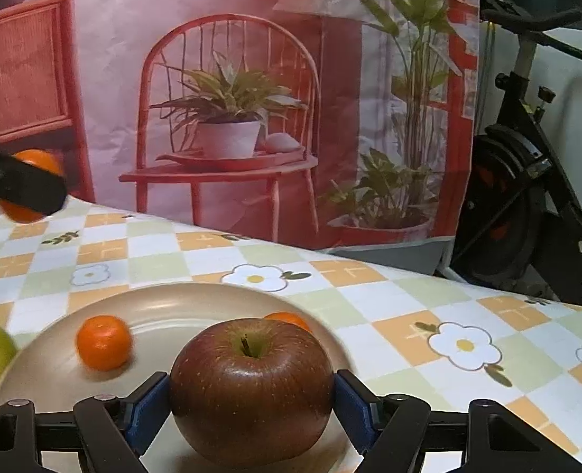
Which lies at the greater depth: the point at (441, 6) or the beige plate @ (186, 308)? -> The point at (441, 6)
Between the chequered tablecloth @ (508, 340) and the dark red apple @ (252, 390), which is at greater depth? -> The chequered tablecloth
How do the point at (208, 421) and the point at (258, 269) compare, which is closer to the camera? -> The point at (208, 421)
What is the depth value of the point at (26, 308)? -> Roughly 0.28 m
